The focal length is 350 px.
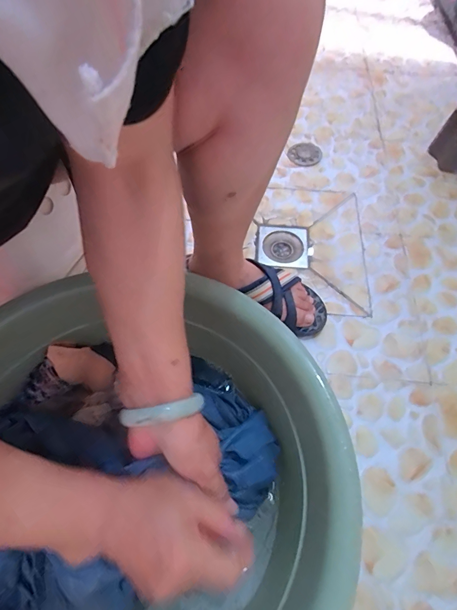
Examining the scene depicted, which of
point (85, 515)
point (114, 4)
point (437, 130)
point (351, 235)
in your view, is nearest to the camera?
point (114, 4)

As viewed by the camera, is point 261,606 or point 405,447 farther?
point 405,447

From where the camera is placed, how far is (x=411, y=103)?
2.948 ft

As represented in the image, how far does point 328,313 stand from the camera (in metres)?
0.60

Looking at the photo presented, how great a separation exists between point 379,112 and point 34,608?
1.11m

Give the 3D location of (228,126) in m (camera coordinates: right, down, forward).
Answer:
(0.000, -0.130, 0.256)

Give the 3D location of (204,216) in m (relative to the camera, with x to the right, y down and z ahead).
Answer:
(-0.025, -0.092, 0.368)

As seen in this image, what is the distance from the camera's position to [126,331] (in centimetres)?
30.0

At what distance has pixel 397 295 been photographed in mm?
619

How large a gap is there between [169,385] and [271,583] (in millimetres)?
271

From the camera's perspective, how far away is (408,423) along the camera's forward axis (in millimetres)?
516

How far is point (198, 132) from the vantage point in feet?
0.88

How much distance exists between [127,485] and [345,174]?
733 millimetres

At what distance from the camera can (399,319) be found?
597 mm

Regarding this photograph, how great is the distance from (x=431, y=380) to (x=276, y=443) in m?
0.29

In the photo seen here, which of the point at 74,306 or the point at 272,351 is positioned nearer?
the point at 272,351

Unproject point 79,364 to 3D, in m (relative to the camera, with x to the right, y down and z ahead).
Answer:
(-0.195, 0.078, 0.461)

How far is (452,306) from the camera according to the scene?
24.12 inches

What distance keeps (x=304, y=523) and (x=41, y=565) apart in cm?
26.3

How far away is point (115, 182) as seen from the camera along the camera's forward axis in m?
0.27

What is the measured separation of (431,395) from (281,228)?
396mm

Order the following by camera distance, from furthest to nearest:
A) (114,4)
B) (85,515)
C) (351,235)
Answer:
(351,235)
(85,515)
(114,4)

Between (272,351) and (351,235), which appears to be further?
(351,235)
